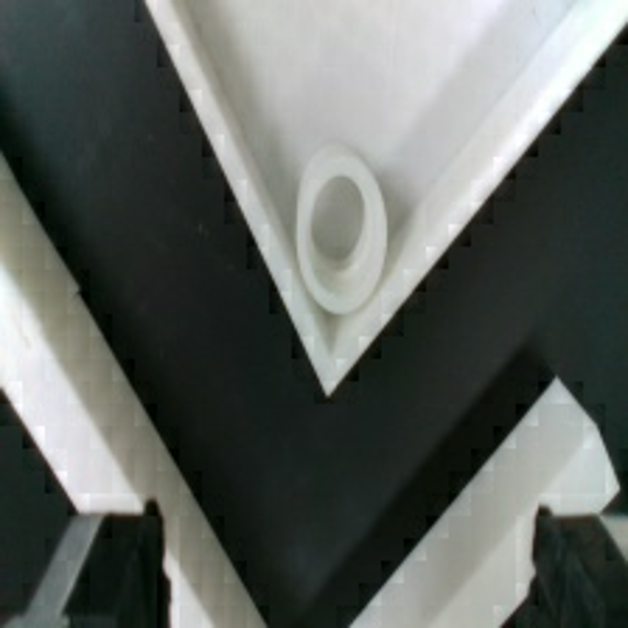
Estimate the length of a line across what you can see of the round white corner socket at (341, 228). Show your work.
Real size ≈ 3.1 cm
Endpoints: (298, 228), (385, 228)
Apparent size = 385 - 298 = 87 px
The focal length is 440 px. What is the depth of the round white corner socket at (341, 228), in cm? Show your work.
Depth = focal length · real size / apparent size = 440 · 3.1 / 87 = 15.7 cm
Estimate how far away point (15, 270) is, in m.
0.163
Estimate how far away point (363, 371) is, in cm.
19.8
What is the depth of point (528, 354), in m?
0.199
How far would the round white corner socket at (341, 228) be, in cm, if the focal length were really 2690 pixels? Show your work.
Depth = focal length · real size / apparent size = 2690 · 3.1 / 87 = 95.9 cm
